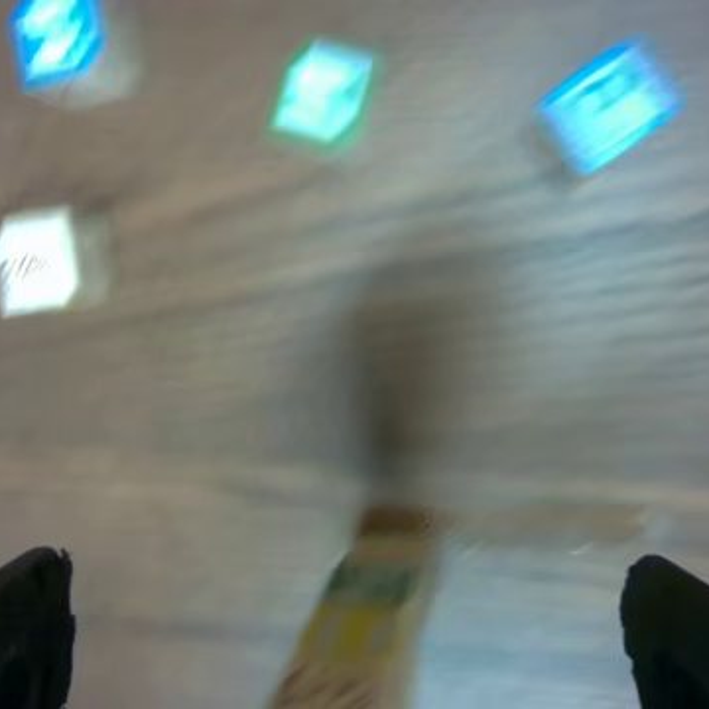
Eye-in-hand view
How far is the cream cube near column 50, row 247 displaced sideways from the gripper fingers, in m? 0.121 meters left
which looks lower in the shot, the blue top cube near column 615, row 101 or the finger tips The finger tips
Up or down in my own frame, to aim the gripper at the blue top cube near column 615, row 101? Up
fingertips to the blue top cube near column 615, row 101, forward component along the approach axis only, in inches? Approx. 5.7 inches
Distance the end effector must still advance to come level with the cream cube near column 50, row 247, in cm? Approx. 16.3 centimeters
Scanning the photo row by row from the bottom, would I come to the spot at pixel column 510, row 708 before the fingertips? Yes
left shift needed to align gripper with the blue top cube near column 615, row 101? No
